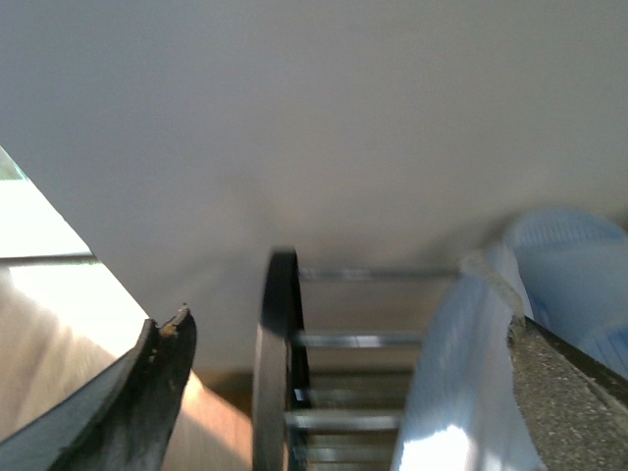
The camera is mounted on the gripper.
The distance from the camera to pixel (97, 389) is 3 inches.
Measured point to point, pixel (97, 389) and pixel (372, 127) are 8 inches apart.
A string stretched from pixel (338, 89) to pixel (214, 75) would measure 3 inches.
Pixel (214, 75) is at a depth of 8 inches.
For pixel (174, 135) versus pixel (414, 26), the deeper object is pixel (174, 135).
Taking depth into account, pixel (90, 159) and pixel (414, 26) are 8 inches apart.
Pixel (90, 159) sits 10 inches from the camera.
